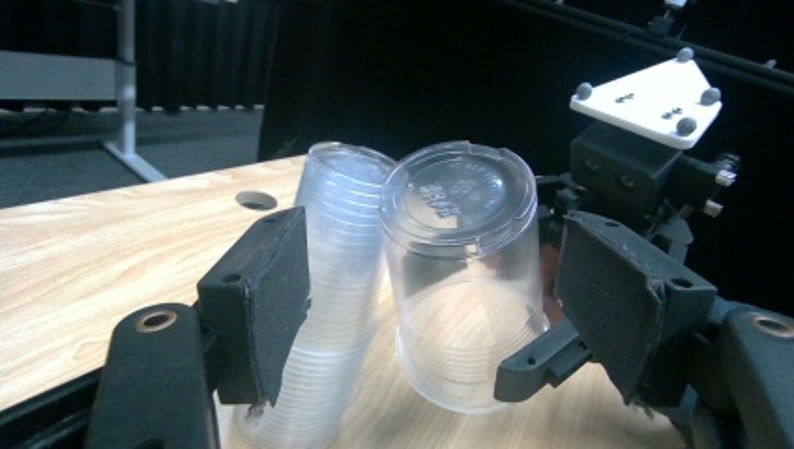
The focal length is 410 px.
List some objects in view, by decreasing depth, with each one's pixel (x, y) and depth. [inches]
1. white metal stand: [124, 148]; 62.9 in
2. stack of plastic cups: [339, 189]; 7.2 in
3. clear plastic cup: [339, 186]; 7.2 in

